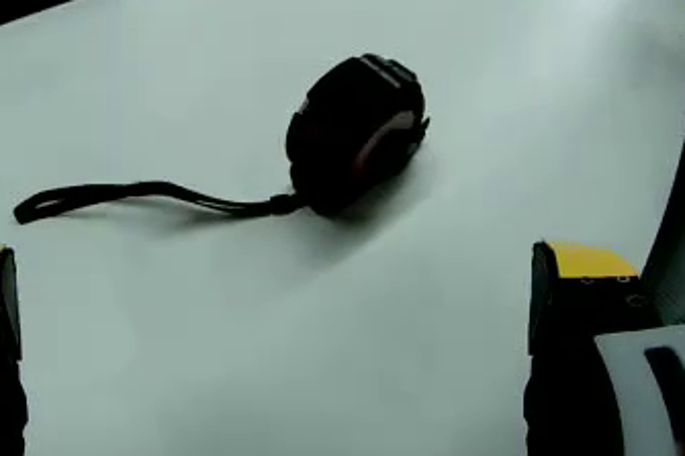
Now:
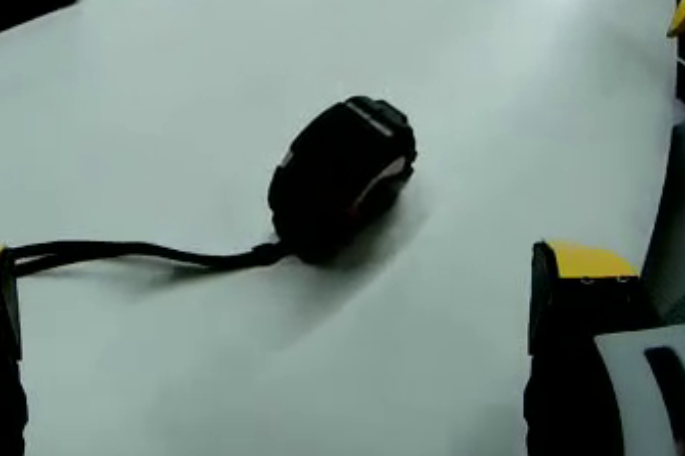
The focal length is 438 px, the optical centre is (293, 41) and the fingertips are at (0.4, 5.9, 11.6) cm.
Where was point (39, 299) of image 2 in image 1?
[58, 243]
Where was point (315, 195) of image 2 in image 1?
[329, 144]
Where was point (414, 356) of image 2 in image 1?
[419, 311]
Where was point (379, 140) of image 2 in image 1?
[387, 90]
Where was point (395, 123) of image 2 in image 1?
[403, 78]
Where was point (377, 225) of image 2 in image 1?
[390, 186]
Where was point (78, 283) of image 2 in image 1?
[96, 225]
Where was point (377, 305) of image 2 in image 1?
[387, 260]
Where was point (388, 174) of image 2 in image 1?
[396, 127]
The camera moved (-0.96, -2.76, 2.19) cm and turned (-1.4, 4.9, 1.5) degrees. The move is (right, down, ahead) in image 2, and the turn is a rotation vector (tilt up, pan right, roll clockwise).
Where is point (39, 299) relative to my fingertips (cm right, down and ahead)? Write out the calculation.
In image 1: (58, 243)
Lens distortion: too large to triangulate
Estimated depth ≈ 18.6 cm
Right of the camera ≈ -14.4 cm
Down from the camera ≈ 14.7 cm
Offset = (right, down, depth) - fingertips = (-14.4, 14.7, 18.6) - (0.4, 5.9, 11.6) = (-14.8, 8.8, 7.0) cm
Between the fingers? no
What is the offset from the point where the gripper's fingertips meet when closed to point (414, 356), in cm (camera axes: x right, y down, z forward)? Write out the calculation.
In image 1: (419, 311)
Lens distortion: too large to triangulate
Estimated depth ≈ 18.1 cm
Right of the camera ≈ 6.4 cm
Down from the camera ≈ 16.7 cm
Offset = (right, down, depth) - fingertips = (6.4, 16.7, 18.1) - (0.4, 5.9, 11.6) = (6.0, 10.8, 6.5) cm
Between the fingers? no
